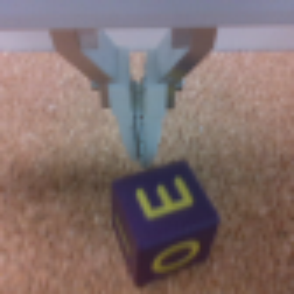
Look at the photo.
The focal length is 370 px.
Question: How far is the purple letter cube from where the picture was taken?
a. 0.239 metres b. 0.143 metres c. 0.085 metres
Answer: b.

